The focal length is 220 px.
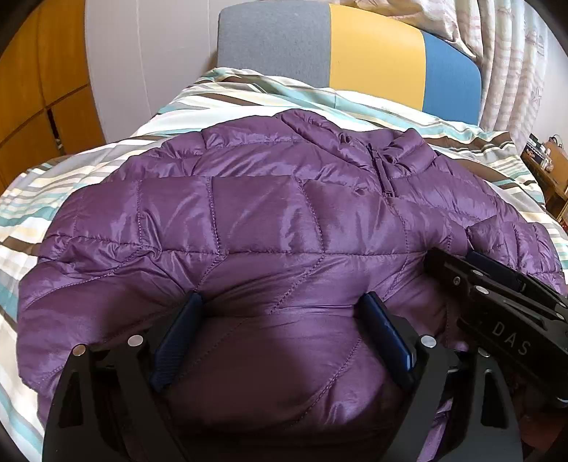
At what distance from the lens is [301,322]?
0.10 metres

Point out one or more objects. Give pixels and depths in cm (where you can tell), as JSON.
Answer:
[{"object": "shiny purple quilted jacket", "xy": [264, 212], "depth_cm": 11.9}, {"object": "striped duvet", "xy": [246, 92], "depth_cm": 46.4}, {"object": "cluttered wooden shelf", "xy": [548, 165]}]

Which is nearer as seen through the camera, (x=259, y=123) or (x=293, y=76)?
(x=259, y=123)

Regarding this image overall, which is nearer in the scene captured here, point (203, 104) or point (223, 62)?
point (203, 104)

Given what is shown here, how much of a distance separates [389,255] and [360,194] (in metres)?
0.04

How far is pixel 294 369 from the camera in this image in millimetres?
74

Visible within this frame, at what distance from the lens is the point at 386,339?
77 mm

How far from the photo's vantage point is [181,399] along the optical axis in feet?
0.20

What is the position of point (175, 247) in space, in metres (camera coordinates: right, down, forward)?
(-0.059, 0.009, 0.111)

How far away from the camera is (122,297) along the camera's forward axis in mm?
92

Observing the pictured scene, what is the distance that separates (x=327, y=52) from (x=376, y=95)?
216 mm

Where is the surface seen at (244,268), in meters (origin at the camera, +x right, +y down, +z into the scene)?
(-0.019, 0.018, 0.107)

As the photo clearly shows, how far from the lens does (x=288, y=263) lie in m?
0.11

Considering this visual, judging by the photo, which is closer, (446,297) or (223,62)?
(446,297)

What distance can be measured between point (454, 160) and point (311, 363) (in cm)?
27.5

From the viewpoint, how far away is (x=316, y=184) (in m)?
0.14

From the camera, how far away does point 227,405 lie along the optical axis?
6.0 centimetres

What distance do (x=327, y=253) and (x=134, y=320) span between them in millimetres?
106
